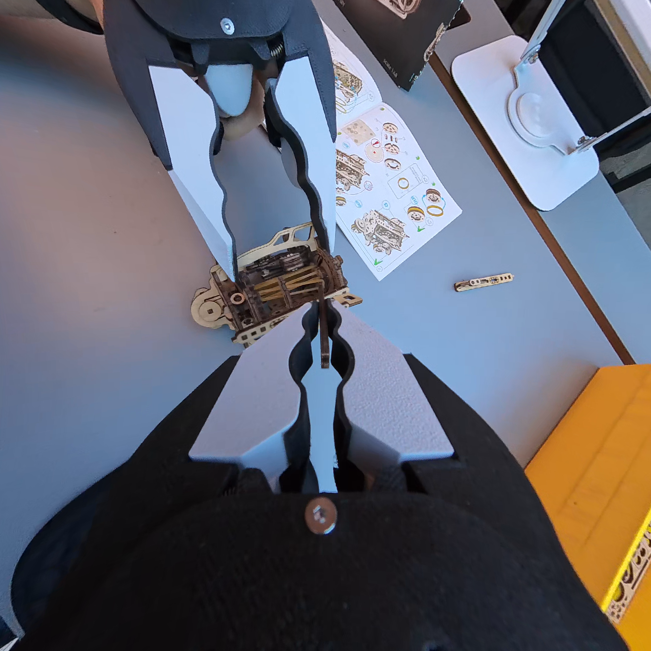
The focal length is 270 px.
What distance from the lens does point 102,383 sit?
19.8cm

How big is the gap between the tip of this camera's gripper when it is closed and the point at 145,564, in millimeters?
124

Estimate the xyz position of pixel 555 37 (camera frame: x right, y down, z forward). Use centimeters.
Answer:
(74.0, -92.5, 87.7)

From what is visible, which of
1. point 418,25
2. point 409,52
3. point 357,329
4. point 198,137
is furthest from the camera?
point 409,52

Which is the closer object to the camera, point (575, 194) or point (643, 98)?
point (575, 194)

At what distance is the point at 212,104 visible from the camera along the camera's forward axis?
5.21 inches

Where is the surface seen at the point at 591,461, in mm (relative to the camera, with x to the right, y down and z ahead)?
(241, 124, 247)

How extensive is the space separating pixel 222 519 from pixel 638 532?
28.8 cm

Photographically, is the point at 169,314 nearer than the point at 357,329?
No

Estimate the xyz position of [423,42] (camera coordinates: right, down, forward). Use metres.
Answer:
(0.097, -0.280, 0.270)

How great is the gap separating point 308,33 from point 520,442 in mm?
383

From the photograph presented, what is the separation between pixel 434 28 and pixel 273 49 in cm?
21.8

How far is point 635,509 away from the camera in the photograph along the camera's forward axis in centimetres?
19.7

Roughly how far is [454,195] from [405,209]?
73mm

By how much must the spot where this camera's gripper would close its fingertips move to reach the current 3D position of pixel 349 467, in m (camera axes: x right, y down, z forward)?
(0.023, 0.136, 0.084)

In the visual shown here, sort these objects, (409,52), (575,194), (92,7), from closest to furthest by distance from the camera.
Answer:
(92,7), (409,52), (575,194)

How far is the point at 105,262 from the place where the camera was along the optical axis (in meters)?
0.210

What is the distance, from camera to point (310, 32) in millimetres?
140

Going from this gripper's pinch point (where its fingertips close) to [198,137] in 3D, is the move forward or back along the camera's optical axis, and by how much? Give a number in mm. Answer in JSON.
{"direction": "back", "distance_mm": 19}

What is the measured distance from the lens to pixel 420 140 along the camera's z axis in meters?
0.312

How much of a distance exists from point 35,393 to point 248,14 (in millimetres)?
257

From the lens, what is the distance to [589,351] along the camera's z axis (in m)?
0.340

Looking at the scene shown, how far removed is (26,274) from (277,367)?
22.9 centimetres

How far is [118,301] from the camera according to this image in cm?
20.8

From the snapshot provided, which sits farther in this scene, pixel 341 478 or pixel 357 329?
pixel 341 478

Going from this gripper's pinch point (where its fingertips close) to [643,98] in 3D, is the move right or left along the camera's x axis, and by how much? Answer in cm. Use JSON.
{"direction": "right", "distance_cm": 96.9}

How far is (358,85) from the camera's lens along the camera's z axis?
29.0cm
